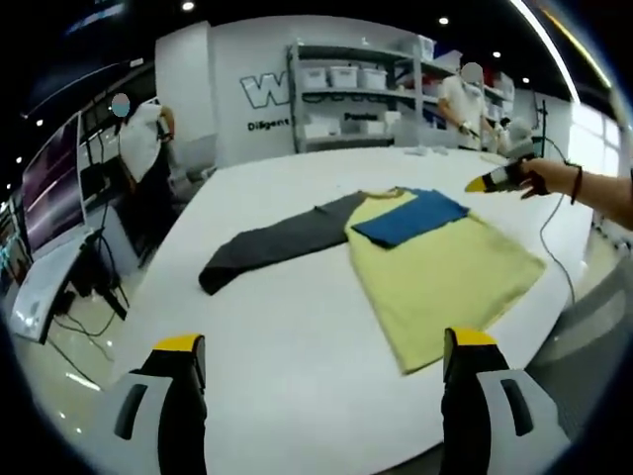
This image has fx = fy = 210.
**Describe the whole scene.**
A long-sleeved top with a yellow body, one dark grey sleeve and one blue sleeve lies on a big white table, with the blue sleeve folded across it. Two black and grey gripper arms with yellow tips reach in from the bottom, and an arm on the right holds a yellow and black device. Behind the table are people in white tops and shelves holding boxes.

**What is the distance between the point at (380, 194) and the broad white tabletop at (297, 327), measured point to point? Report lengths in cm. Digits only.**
39.8

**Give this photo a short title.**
Folding a Colourful Top

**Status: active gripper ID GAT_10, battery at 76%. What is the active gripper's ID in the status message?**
The active gripper's ID is GAT_10.

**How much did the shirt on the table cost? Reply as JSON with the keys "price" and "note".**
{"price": null, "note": "The photo doesn't show what the shirt cost."}

